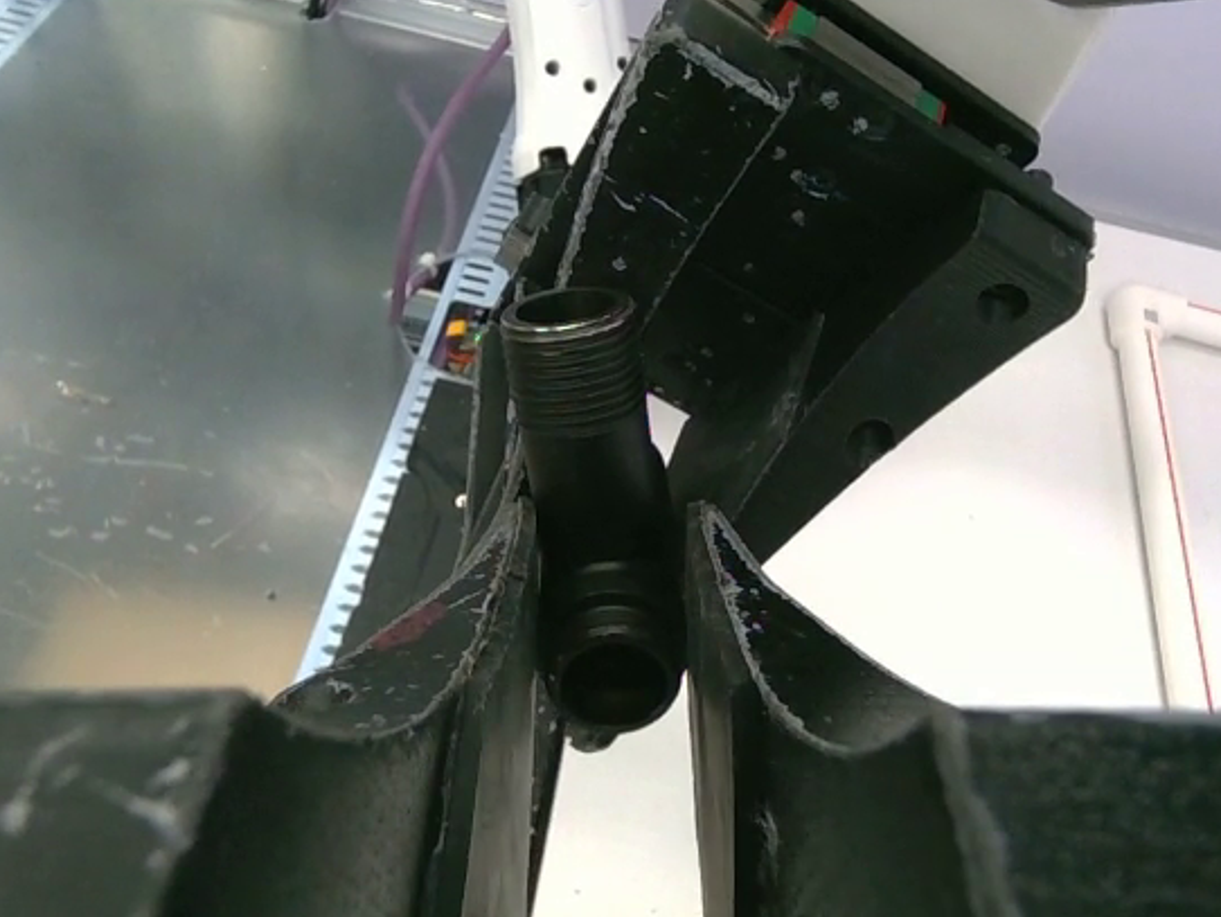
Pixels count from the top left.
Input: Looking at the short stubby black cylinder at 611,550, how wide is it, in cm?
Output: 2.1 cm.
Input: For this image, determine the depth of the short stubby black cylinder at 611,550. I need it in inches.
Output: 5.4 in.
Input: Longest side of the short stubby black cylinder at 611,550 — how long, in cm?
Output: 6.7 cm.
